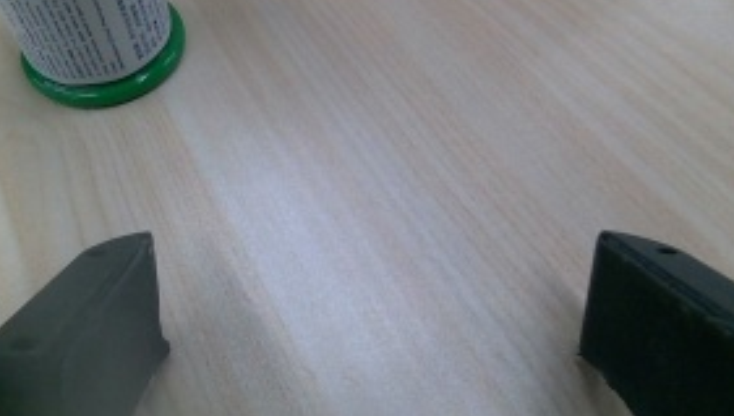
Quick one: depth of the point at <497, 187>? It's roughly 122 mm from the lens.
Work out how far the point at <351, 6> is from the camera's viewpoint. About 150 mm.
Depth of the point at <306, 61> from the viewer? It's roughly 139 mm from the lens.
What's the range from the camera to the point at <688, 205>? Close to 122 mm.
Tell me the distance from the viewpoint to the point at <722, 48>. The depth is 148 mm.
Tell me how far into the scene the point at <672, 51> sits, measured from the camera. It's 146 mm away.
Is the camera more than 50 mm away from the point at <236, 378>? yes
